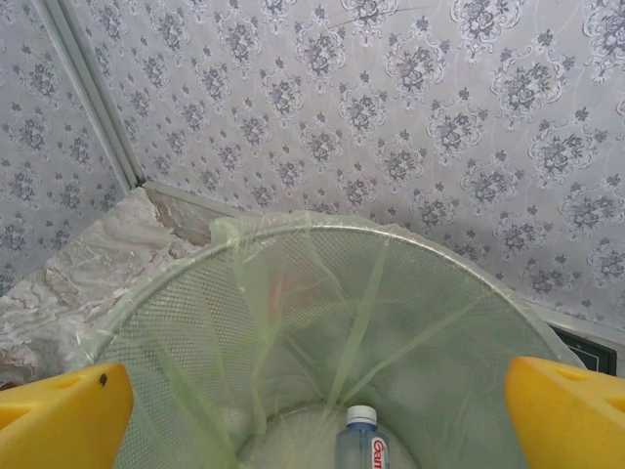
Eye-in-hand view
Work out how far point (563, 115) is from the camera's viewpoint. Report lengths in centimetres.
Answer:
38.9 cm.
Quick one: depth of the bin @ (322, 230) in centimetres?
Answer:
26.4 cm.
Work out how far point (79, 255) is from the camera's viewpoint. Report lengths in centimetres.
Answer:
63.6 cm.
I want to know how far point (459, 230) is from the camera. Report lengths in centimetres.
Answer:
54.2 cm.
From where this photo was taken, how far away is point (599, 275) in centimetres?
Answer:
49.1 cm.
